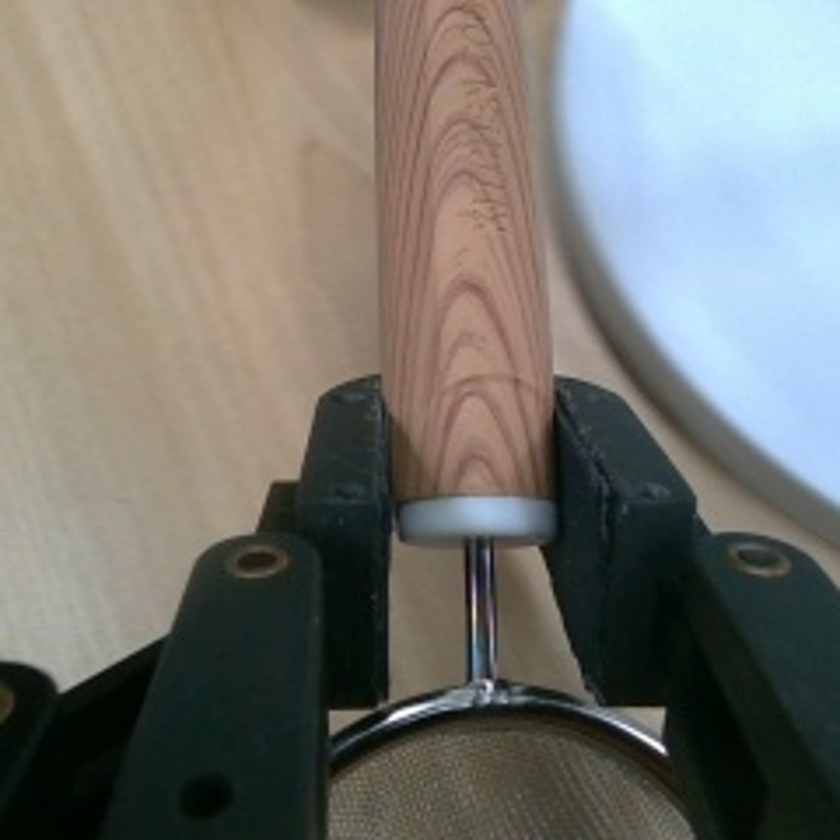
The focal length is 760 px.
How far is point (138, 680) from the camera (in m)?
0.07
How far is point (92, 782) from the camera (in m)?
0.06
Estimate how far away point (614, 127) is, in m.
0.15
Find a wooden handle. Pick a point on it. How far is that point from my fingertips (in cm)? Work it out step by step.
Where the fingertips would meet: pixel (481, 464), depth: about 11.2 cm
Wooden handle: pixel (467, 344), depth: about 9.5 cm
Forward = object depth - fingertip depth = 9.5 - 11.2 = -1.7 cm
Right of the fingertips: about -0.3 cm
Down from the fingertips: about -1.6 cm
Distance = sqrt(forward^2 + right^2 + down^2) = sqrt((-1.7)^2 + (-0.3)^2 + (-1.6)^2) = 2.4 cm
